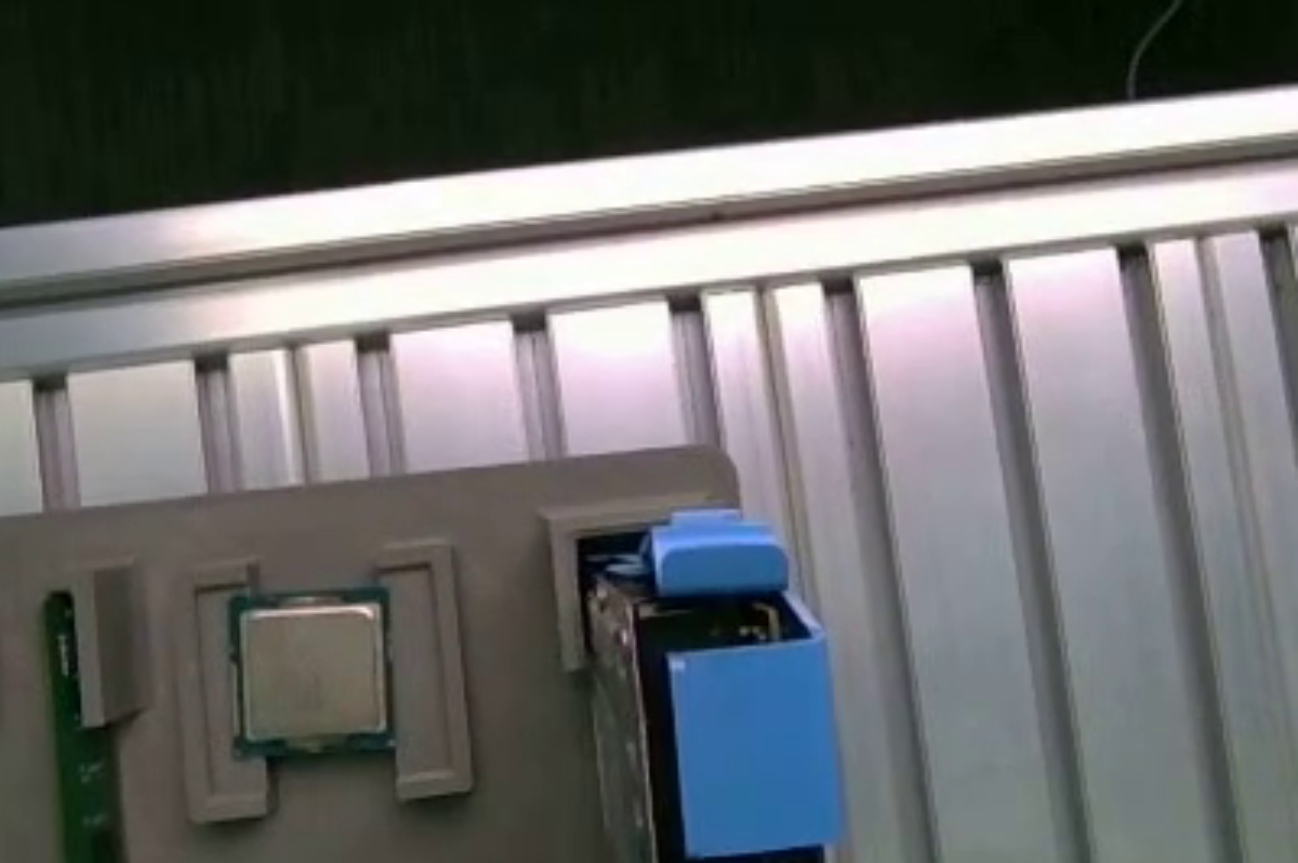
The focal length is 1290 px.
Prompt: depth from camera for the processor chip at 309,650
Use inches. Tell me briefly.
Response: Around 11.5 inches.

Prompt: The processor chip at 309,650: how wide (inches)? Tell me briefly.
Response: Just about 1.4 inches.

